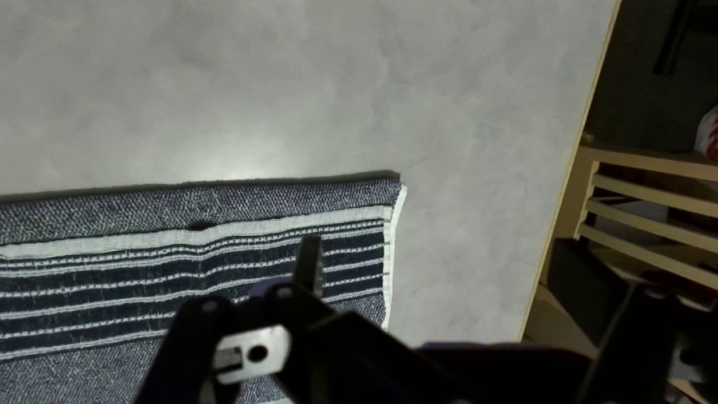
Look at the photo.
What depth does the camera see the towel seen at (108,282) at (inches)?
14.3 inches

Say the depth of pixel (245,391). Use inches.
17.8 inches

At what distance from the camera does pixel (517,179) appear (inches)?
20.3 inches

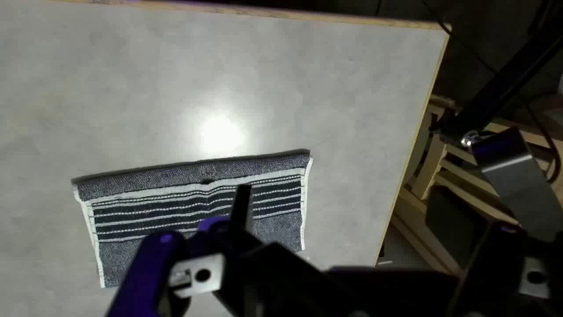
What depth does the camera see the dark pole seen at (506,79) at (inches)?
14.2 inches

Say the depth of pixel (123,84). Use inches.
19.1 inches

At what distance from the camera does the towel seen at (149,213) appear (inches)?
23.1 inches

